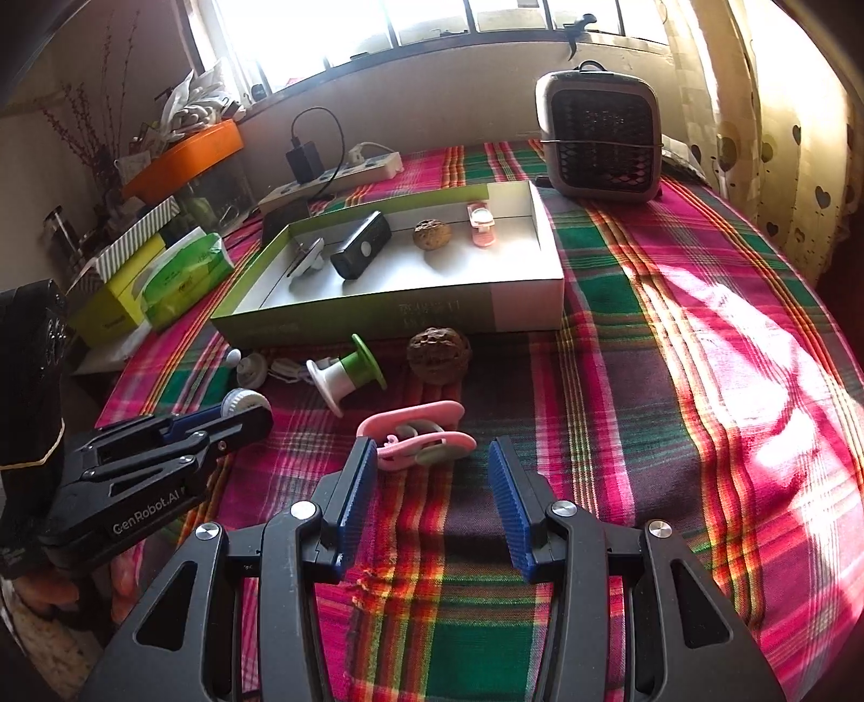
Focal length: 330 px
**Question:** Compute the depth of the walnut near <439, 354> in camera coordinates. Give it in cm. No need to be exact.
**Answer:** The distance between the lens and the walnut near <439, 354> is 15 centimetres.

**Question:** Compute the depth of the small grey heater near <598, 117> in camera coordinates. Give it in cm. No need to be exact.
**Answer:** The distance between the lens and the small grey heater near <598, 117> is 20 centimetres.

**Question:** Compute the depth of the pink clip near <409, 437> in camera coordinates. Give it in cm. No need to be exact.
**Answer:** The distance between the lens and the pink clip near <409, 437> is 14 centimetres.

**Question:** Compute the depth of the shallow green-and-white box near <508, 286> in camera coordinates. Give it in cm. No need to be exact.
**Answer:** The distance between the lens and the shallow green-and-white box near <508, 286> is 16 centimetres.

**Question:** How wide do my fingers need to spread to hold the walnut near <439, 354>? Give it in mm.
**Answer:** The width of the walnut near <439, 354> is 31 millimetres.

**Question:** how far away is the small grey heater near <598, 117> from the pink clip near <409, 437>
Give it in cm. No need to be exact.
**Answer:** From the pink clip near <409, 437> to the small grey heater near <598, 117> it is 30 centimetres.

